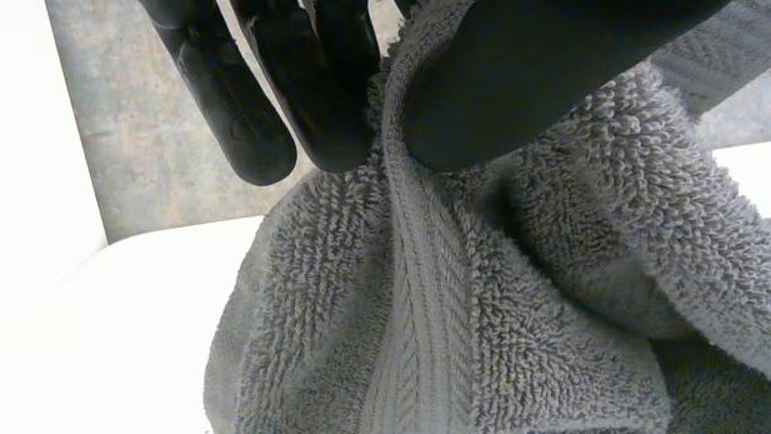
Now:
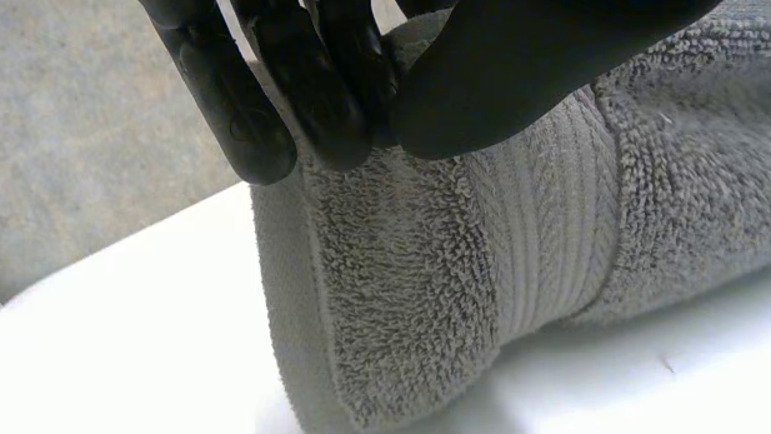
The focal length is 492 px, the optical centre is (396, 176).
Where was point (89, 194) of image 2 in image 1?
[204, 175]
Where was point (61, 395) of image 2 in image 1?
[140, 340]
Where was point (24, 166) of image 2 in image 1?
[165, 137]
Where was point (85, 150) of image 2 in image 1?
[215, 139]
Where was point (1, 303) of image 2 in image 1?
[108, 242]
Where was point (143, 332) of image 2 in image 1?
[216, 311]
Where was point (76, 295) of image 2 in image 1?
[168, 258]
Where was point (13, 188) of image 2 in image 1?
[150, 152]
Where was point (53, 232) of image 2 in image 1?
[166, 197]
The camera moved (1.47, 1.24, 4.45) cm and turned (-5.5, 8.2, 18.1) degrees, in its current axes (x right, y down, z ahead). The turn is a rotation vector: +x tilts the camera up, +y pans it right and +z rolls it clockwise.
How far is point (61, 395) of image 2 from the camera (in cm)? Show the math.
In image 1: (140, 340)
Lens distortion: small
With the camera's turn undone = (140, 340) rotated by (5.5, -8.2, -18.1) degrees = (117, 385)
Parallax in x = 117 - 61 = 56 px
Pixels from centre = 117 - 396 = -279 px
Depth = (focal length * move right - pixels from centre * move ahead) / parallax = (492 * 1.47 - (-279) * 4.45) / 56 = (723.24 - (-1241.55)) / 56 = 1964.79 / 56 = 35.1 cm
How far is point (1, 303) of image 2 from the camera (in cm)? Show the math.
In image 1: (108, 242)
Lens distortion: small
With the camera's turn undone = (108, 242) rotated by (5.5, -8.2, -18.1) degrees = (43, 303)
Parallax in x = 43 - 1 = 42 px
Pixels from centre = 43 - 396 = -353 px
Depth = (focal length * move right - pixels from centre * move ahead) / parallax = (492 * 1.47 - (-353) * 4.45) / 42 = (723.24 - (-1570.85)) / 42 = 2294.09 / 42 = 54.6 cm
